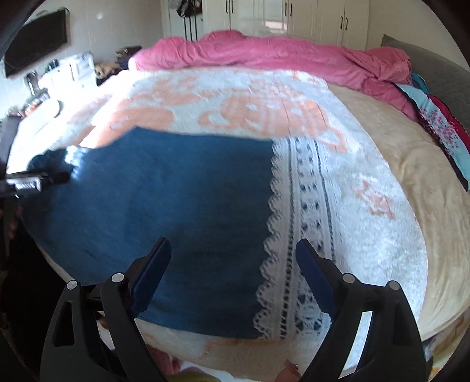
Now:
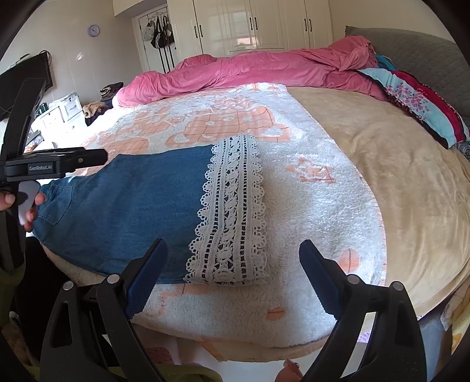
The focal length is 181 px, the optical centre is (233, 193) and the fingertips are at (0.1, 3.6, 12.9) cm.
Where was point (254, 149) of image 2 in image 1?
[327, 163]
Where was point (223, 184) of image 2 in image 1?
[298, 206]
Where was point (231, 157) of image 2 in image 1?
[303, 167]
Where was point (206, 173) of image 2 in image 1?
[272, 183]
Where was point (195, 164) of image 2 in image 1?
[249, 164]
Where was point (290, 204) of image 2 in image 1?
[365, 244]
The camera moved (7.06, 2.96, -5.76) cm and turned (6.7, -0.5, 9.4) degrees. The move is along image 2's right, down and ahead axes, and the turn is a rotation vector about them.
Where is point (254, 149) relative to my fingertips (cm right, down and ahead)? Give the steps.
Same point in image 1: (327, 163)
Lens distortion: too large to triangulate
Depth ≈ 23.4 cm
Right of the camera = (x - centre x) × depth / focal length = (254 - 233) × 23.4 / 181 = 2.7 cm
Down from the camera = (y - centre y) × depth / focal length = (149 - 193) × 23.4 / 181 = -5.7 cm
Offset = (right, down, depth) - fingertips = (2.7, -5.7, 23.4) - (0.1, 3.6, 12.9) = (2.6, -9.3, 10.5) cm
Would closing now pinch that exact spot? no
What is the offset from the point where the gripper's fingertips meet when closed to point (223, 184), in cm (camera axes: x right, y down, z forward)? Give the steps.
Same point in image 1: (298, 206)
Lens distortion: small
Corrected for the turn = (298, 206) rotated by (-6.7, 0.5, -9.4) degrees = (304, 216)
Shift in x = 304 - 223 = 81 px
Pixels from centre = 304 - 233 = 71 px
Depth = (focal length × move right - pixels from centre × move ahead) / shift = (181 × 7.06 - 71 × (-5.76)) / 81 = (1277.86 - (-408.96)) / 81 = 1686.82 / 81 = 20.8 cm
Right of the camera = (x - centre x) × depth / focal length = (223 - 233) × 20.8 / 181 = -1.1 cm
Down from the camera = (y - centre y) × depth / focal length = (184 - 193) × 20.8 / 181 = -1.0 cm
Offset = (right, down, depth) - fingertips = (-1.1, -1.0, 20.8) - (0.1, 3.6, 12.9) = (-1.2, -4.6, 7.9) cm
Would closing now pinch that exact spot? no
